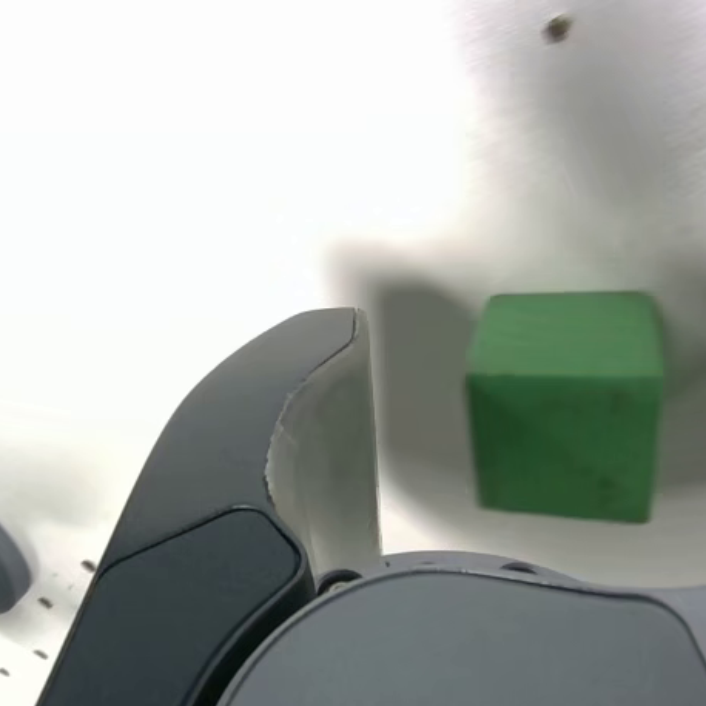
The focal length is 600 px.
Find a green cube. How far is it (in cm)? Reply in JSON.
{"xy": [569, 403], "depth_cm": 12.9}
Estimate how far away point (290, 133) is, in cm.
15.6
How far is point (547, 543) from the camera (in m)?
0.203
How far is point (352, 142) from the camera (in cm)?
15.2
